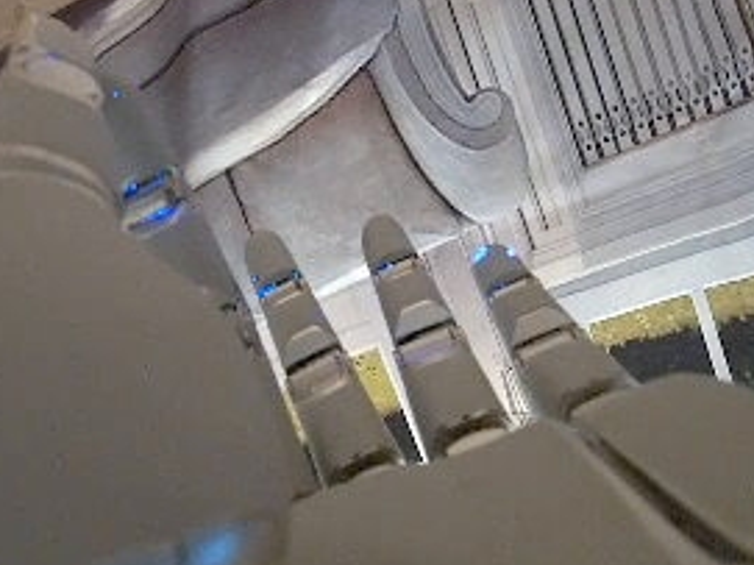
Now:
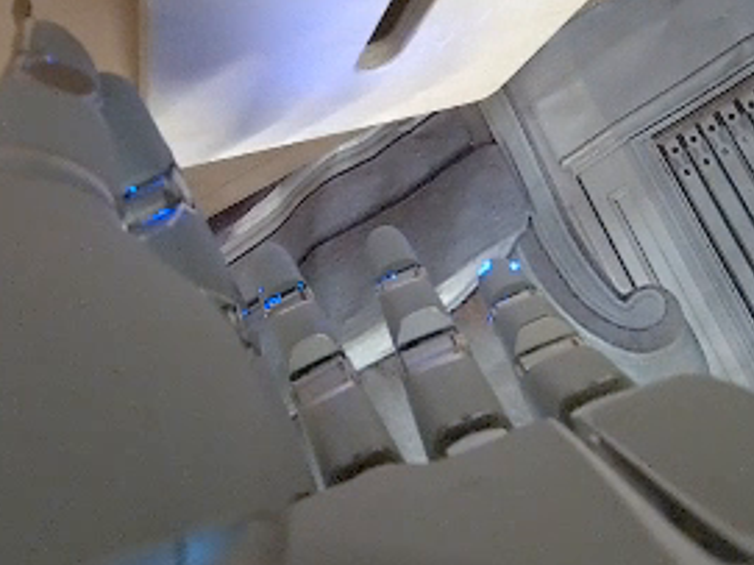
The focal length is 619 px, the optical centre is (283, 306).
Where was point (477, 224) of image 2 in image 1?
[347, 20]
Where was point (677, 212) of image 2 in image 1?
[520, 18]
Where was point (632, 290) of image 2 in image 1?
[476, 92]
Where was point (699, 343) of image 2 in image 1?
[524, 142]
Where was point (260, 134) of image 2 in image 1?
out of view
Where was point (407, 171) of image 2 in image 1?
out of view
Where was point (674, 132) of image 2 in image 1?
out of view
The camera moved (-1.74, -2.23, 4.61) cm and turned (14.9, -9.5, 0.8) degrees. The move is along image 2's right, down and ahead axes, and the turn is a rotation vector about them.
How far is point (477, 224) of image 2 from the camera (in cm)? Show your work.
Same point in image 1: (347, 20)
Lens distortion: small, but non-square pixels can throw off triangulation
Depth by eye ≈ 53.1 cm
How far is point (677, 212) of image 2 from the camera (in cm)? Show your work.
Same point in image 1: (520, 18)
Lens distortion: small, but non-square pixels can throw off triangulation
Depth by eye ≈ 46.5 cm
